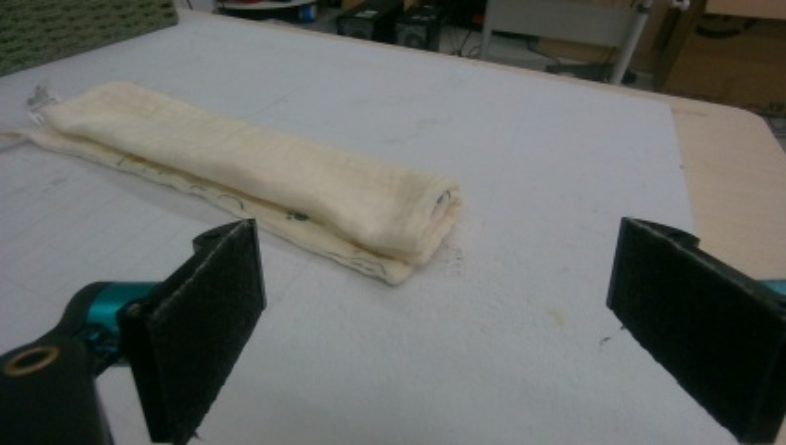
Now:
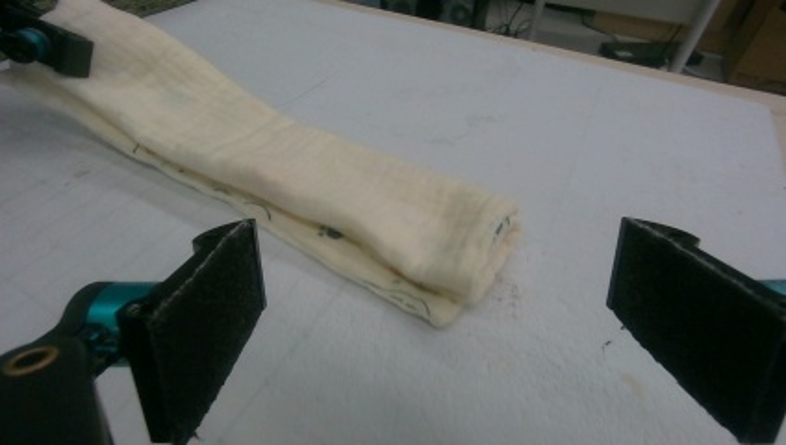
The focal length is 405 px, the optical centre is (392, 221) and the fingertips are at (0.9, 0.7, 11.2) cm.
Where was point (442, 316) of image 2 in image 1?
[396, 275]
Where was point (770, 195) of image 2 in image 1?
[668, 173]
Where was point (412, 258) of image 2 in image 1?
[367, 228]
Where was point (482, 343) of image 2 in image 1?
[432, 296]
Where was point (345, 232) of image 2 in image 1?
[310, 213]
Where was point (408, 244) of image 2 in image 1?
[365, 219]
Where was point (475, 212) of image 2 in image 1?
[420, 189]
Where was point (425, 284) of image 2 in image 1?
[380, 250]
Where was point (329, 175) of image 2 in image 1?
[294, 167]
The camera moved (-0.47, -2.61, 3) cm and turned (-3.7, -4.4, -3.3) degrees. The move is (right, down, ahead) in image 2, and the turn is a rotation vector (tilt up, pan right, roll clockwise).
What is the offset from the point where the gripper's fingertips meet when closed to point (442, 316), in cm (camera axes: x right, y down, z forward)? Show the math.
Same point in image 1: (396, 275)
Lens distortion: small
With the camera's turn undone = (396, 275) rotated by (3.7, 4.4, 3.3) degrees = (425, 250)
Parallax in y = 250 - 316 = -66 px
Pixels from centre = 250 - 221 = 29 px
Depth = (focal length * move down - pixels from centre * move ahead) / parallax = (405 * (-2.61) - 29 * 3) / (-66) = (-1057.05 - 87) / (-66) = -1144.05 / (-66) = 17.3 cm
Right of the camera = (x - centre x) * depth / focal length = (442 - 392) * 17.3 / 405 = 2.1 cm
Down from the camera = (y - centre y) * depth / focal length = (316 - 221) * 17.3 / 405 = 4.1 cm
Offset = (right, down, depth) - fingertips = (2.1, 4.1, 17.3) - (0.9, 0.7, 11.2) = (1.2, 3.4, 6.1) cm
Would closing now pinch that exact spot? no
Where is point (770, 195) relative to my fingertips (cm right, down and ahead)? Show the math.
Same point in image 1: (668, 173)
Lens distortion: small
With the camera's turn undone = (668, 173) rotated by (3.7, 4.4, 3.3) degrees = (722, 161)
Parallax in x = 722 - 770 = -48 px
Pixels from centre = 722 - 392 = 330 px
Depth = (focal length * move right - pixels from centre * move ahead) / parallax = (405 * (-0.47) - 330 * 3) / (-48) = (-190.35 - 990) / (-48) = -1180.35 / (-48) = 24.6 cm
Right of the camera ~ 23.2 cm
Down from the camera ~ -1.6 cm
Offset = (right, down, depth) - fingertips = (23.2, -1.6, 24.6) - (0.9, 0.7, 11.2) = (22.3, -2.3, 13.4) cm
Would closing now pinch that exact spot? no
